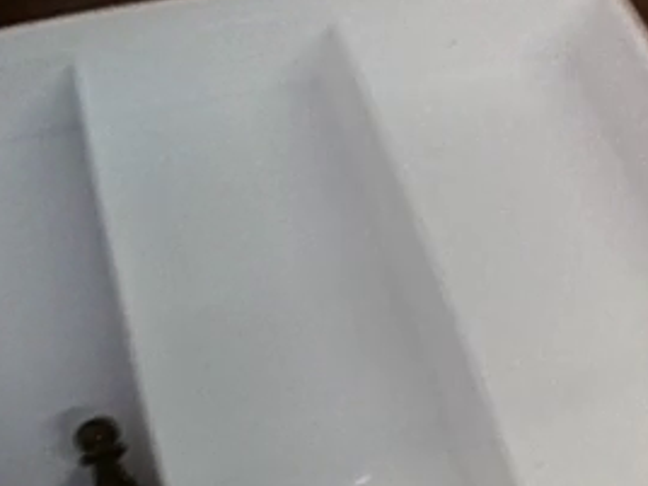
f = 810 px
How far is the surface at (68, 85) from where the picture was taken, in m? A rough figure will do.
The depth is 0.24 m.
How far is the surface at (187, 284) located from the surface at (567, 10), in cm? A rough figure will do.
They're about 17 cm apart.
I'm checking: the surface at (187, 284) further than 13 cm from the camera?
Yes.
